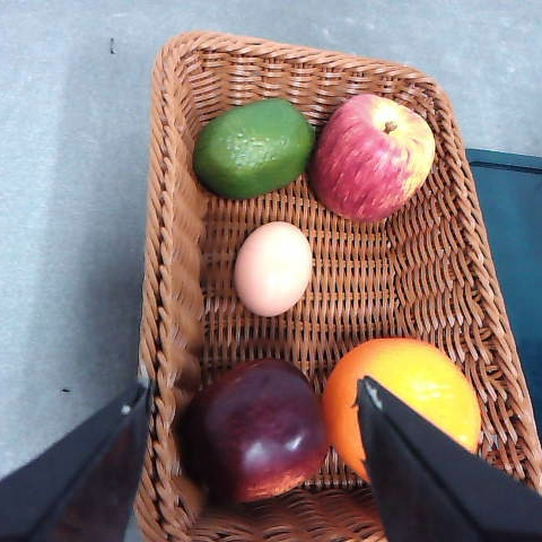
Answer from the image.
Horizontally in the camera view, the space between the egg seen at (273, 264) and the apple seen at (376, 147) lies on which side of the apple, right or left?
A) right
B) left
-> B
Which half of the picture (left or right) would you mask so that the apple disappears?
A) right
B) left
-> A
